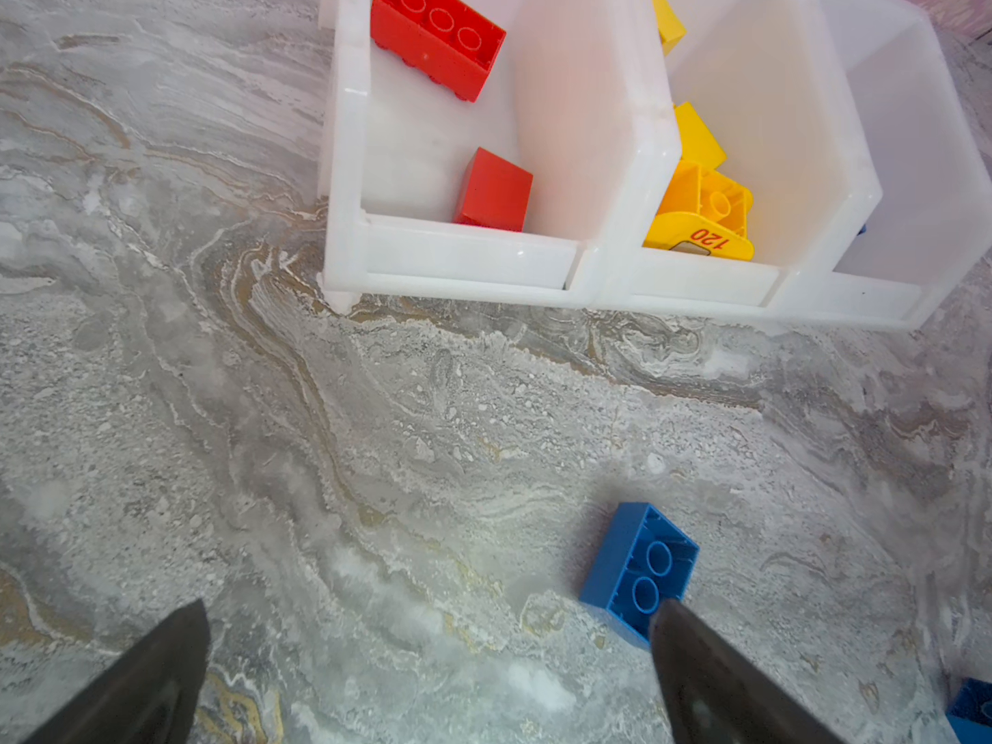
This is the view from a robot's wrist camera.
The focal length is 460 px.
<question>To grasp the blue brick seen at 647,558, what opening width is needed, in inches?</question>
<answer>roughly 1.5 inches</answer>
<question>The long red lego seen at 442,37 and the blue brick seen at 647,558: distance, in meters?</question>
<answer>roughly 0.248 meters</answer>
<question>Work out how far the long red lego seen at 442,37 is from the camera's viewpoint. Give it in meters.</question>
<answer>roughly 0.231 meters</answer>
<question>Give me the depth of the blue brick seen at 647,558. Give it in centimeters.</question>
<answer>roughly 19.7 centimeters</answer>
